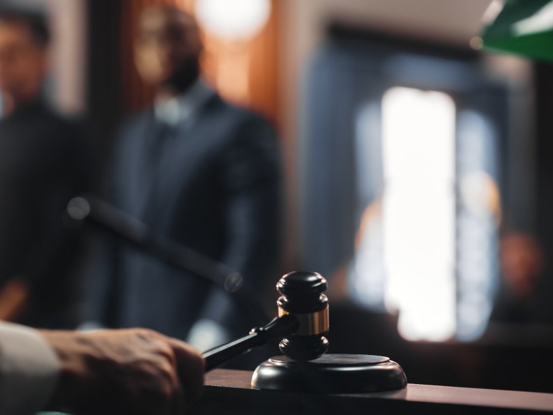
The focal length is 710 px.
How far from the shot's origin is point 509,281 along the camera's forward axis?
5.50 meters

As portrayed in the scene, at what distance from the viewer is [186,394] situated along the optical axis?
0.74 meters

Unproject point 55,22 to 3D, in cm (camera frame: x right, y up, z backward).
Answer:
(-123, 103, -391)

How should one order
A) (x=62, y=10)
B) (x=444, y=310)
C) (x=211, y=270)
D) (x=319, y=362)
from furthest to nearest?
(x=444, y=310) → (x=62, y=10) → (x=211, y=270) → (x=319, y=362)

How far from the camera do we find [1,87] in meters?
2.85

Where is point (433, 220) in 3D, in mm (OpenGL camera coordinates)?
(1282, -105, -5878)

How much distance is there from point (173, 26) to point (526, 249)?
3824 mm

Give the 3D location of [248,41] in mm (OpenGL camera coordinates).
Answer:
(-191, 1126, -4832)

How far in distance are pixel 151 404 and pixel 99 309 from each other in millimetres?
1791

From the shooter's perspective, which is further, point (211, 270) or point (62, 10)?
point (62, 10)

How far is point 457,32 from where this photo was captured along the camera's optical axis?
597 cm

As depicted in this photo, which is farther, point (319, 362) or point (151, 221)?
point (151, 221)

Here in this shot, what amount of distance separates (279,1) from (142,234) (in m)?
3.88

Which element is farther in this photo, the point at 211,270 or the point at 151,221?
the point at 151,221

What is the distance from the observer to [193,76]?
2.40 m

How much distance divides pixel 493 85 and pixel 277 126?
2.36m

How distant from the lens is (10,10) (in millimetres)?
3719

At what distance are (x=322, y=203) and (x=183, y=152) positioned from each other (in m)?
2.72

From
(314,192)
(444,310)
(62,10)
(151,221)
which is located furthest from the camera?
(444,310)

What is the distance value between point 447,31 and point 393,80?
0.79m

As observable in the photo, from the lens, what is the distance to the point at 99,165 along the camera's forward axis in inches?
159

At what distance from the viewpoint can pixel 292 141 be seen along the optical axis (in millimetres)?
4967

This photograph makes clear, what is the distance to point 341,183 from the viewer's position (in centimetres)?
504
